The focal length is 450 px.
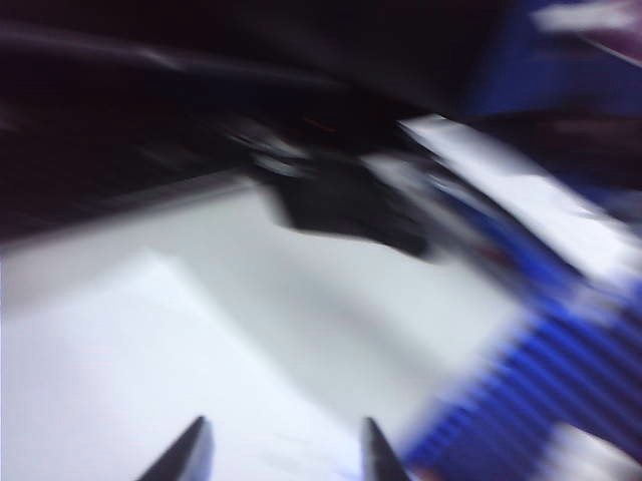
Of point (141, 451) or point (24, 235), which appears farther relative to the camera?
point (24, 235)

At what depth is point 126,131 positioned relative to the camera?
1.763 ft

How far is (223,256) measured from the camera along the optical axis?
19.66 inches

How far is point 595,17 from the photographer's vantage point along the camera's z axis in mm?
352

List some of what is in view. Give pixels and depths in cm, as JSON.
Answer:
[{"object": "paper", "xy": [111, 372], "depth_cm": 34.1}]

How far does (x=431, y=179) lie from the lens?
2.478 ft

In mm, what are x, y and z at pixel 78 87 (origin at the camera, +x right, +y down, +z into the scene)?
(-302, -186, 551)

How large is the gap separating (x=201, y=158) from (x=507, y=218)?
45.3 cm

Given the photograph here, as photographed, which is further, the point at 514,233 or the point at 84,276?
the point at 514,233

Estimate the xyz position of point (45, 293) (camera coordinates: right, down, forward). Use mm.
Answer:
(-231, 42, 373)

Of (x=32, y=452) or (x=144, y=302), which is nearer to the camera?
(x=32, y=452)

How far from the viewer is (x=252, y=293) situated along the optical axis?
1.540 feet

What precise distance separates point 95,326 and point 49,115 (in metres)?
0.27

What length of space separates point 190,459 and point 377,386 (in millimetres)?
377

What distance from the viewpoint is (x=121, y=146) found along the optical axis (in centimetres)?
51.3

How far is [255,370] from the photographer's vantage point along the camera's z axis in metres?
0.39

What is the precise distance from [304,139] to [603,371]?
74.7 centimetres

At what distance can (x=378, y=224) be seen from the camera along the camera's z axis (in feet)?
2.18
